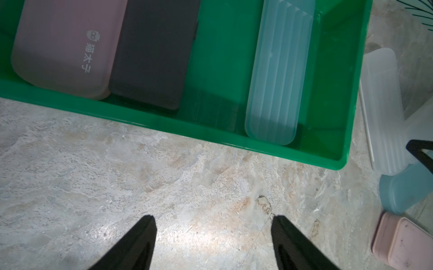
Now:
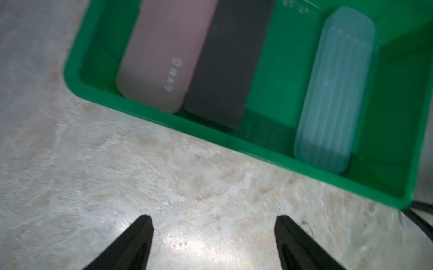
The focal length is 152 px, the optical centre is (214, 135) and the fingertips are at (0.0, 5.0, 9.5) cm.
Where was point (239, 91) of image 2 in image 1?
[175, 67]
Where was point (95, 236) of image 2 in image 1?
[22, 253]
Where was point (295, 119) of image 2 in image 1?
[245, 95]
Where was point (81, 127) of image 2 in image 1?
out of view
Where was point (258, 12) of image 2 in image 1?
out of view
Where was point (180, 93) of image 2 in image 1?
[104, 74]
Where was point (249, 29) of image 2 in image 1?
out of view
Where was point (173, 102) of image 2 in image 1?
[96, 85]
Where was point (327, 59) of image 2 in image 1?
[270, 29]
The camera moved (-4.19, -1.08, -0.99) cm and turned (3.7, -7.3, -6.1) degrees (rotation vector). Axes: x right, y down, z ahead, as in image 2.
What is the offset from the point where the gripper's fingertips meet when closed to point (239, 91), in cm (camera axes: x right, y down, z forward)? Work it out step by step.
Match in image 1: (175, 67)
Lens distortion: small
With the camera's turn undone = (175, 67) rotated by (-3.7, 7.3, 6.1) degrees = (202, 77)
Parallax in x = 202 - 239 = -37 px
Pixels from centre = 202 - 214 = -12 px
Depth = (focal length * move right - pixels from centre * move ahead) / parallax = (152 * (-4.19) - (-12) * (-0.99)) / (-37) = (-636.88 - 11.88) / (-37) = -648.76 / (-37) = 17.5 cm
Right of the camera ≈ 2.9 cm
Down from the camera ≈ -4.8 cm
From the fingertips = (right, down, depth) - fingertips = (2.9, -4.8, 17.5) - (0.0, 5.0, 9.5) = (2.9, -9.8, 8.0) cm
Between the fingers? no
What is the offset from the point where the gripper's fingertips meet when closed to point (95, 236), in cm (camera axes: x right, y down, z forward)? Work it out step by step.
Match in image 1: (22, 253)
Lens distortion: small
With the camera's turn undone = (22, 253) rotated by (-3.7, 7.3, 6.1) degrees = (49, 233)
Parallax in x = 49 - 95 = -46 px
Pixels from centre = 49 - 214 = -165 px
Depth = (focal length * move right - pixels from centre * move ahead) / parallax = (152 * (-4.19) - (-165) * (-0.99)) / (-46) = (-636.88 - 163.35) / (-46) = -800.23 / (-46) = 17.4 cm
Right of the camera ≈ -13.8 cm
Down from the camera ≈ 10.9 cm
From the fingertips = (right, down, depth) - fingertips = (-13.8, 10.9, 17.4) - (0.0, 5.0, 9.5) = (-13.8, 5.9, 7.9) cm
Between the fingers? no
